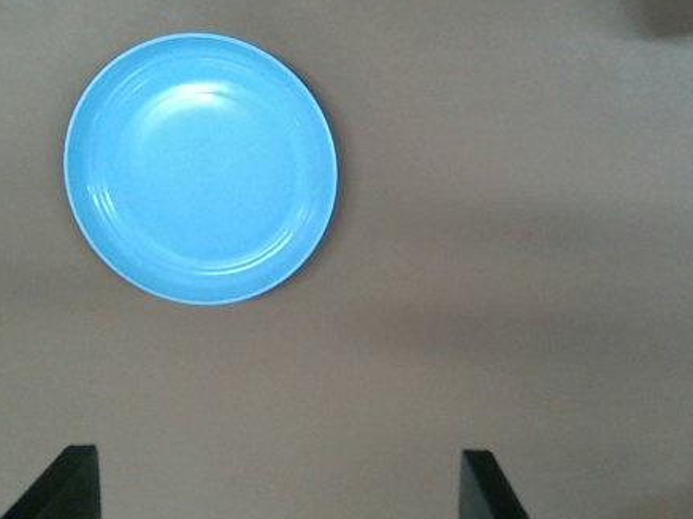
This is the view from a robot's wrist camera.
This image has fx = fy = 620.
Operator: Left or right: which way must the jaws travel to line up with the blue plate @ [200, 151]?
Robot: left
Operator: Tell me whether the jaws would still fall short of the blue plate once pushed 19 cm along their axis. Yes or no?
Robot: Yes.
